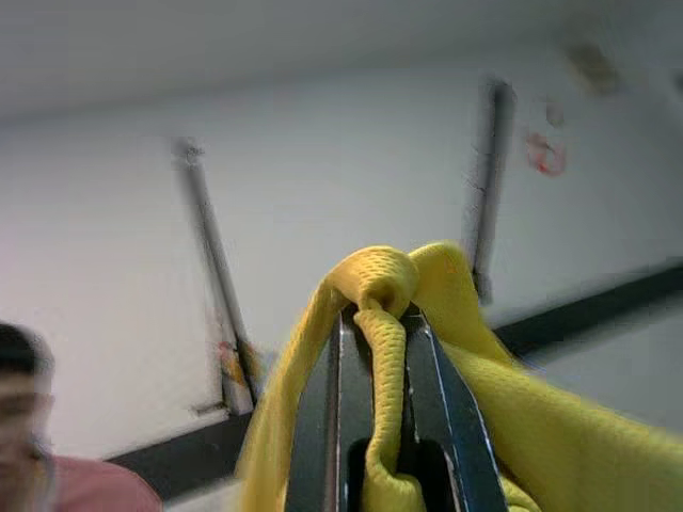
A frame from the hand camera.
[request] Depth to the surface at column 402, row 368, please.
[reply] 0.074 meters
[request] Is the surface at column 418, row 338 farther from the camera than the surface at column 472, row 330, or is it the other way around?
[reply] the surface at column 472, row 330
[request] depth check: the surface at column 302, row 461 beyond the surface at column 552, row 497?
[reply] no
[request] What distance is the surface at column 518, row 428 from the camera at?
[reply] 0.086 meters
